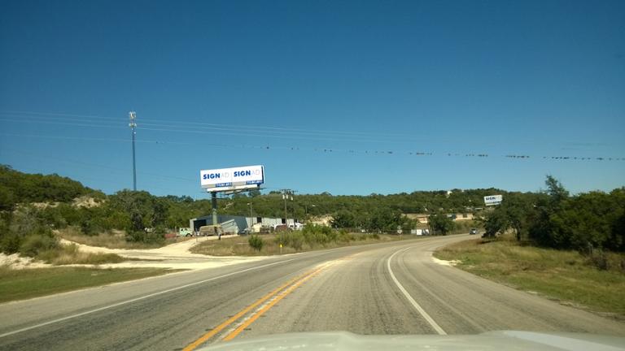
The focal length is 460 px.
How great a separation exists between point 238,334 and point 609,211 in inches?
2006

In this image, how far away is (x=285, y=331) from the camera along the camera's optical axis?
7.98m

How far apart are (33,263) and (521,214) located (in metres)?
66.8

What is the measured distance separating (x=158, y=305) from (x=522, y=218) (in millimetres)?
70627

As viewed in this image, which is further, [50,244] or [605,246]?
[605,246]

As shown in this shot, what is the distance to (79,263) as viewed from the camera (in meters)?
34.5

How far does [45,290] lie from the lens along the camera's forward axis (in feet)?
57.3

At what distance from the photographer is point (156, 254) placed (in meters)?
51.6

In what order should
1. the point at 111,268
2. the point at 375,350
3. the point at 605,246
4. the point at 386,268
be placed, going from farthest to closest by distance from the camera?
1. the point at 605,246
2. the point at 111,268
3. the point at 386,268
4. the point at 375,350

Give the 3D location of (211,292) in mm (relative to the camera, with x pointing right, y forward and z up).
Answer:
(-3319, 14977, -3826)

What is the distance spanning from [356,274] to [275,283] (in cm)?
513

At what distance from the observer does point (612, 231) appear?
151 feet

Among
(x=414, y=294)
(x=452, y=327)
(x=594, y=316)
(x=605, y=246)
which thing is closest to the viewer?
(x=452, y=327)

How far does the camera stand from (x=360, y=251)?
4950cm

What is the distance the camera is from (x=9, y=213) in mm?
65500

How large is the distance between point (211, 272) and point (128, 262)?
16199mm

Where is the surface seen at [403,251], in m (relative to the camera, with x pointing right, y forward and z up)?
(9.58, 48.25, -8.03)

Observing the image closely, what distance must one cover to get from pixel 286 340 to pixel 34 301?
1216 cm

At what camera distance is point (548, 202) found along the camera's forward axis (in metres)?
61.2

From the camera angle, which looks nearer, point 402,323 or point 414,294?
point 402,323

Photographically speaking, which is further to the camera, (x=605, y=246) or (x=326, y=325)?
(x=605, y=246)

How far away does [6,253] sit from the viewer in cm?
3588

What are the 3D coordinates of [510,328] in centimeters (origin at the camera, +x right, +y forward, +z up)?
(345, 797, -267)
